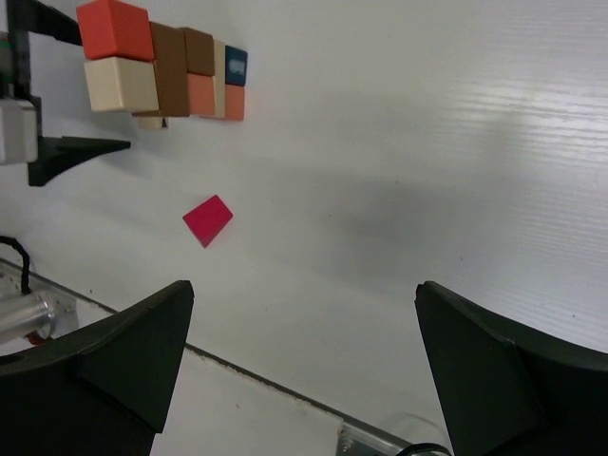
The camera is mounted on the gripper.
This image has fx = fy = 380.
Operator: If a vertical line swept across the image from right to left, which would it hit last: the pale wood block near column 121, row 85 or the orange block near column 235, row 92?
Robot: the pale wood block
Operator: Going sideways from the left border of the picture to the pale wood block near column 121, row 85, would the path cross the orange block near column 235, row 92's horizontal position?
Robot: no
Operator: Applying a synthetic depth-of-field filter focused right near the lens, which would lose more detail, the orange block near column 235, row 92 or the pale wood block near column 121, row 85?
Robot: the orange block
Operator: Suppose a laser rangefinder on the camera measures both. Which reflection returns sooner, the pale wood block near column 121, row 85 or the red block near column 210, row 218?
Robot: the pale wood block
